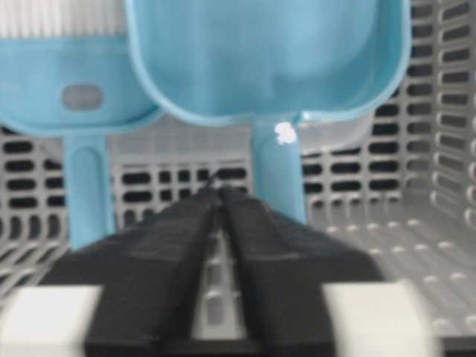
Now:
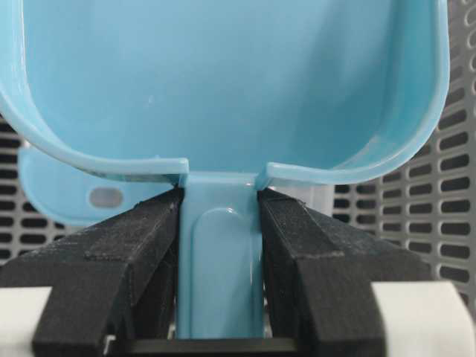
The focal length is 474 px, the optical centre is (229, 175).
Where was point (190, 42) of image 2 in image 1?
out of view
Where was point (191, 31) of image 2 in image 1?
out of view
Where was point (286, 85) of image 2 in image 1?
out of view
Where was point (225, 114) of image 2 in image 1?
out of view
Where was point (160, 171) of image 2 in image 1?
moved
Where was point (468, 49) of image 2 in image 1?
out of view
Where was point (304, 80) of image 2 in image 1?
out of view
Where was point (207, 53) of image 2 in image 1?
out of view
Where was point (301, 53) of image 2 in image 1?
out of view
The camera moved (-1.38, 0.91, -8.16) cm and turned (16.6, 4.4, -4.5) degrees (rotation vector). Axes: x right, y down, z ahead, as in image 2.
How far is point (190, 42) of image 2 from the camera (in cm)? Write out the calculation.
Match in image 1: out of view, so can't triangulate
Estimated depth ≈ 18.1 cm
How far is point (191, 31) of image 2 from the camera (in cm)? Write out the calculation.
Match in image 1: out of view, so can't triangulate
Estimated depth ≈ 18.1 cm
